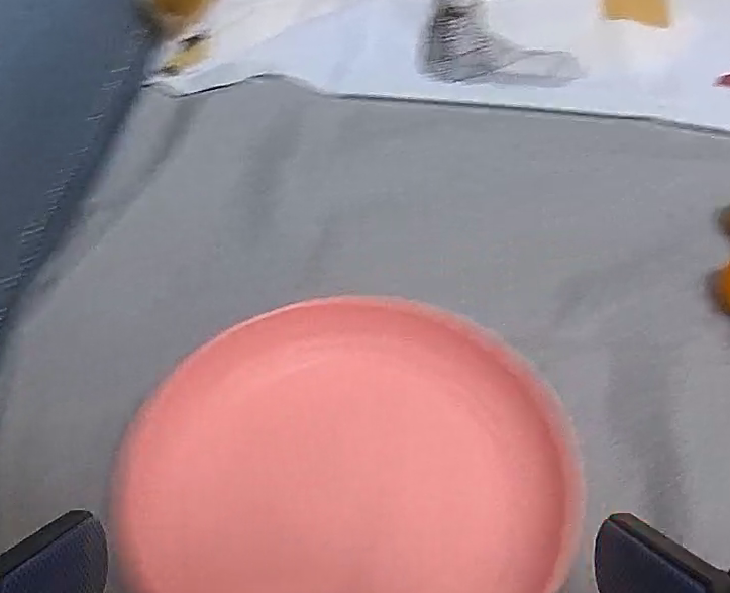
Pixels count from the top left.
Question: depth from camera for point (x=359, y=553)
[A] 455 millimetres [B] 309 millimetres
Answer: [B]

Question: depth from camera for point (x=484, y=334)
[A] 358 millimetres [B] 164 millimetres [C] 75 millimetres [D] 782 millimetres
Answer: [A]

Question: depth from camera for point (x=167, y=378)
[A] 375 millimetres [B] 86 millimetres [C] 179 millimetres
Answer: [A]

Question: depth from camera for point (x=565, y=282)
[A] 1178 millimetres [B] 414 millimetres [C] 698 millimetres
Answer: [B]

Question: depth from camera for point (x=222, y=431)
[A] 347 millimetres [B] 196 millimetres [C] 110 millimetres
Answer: [A]

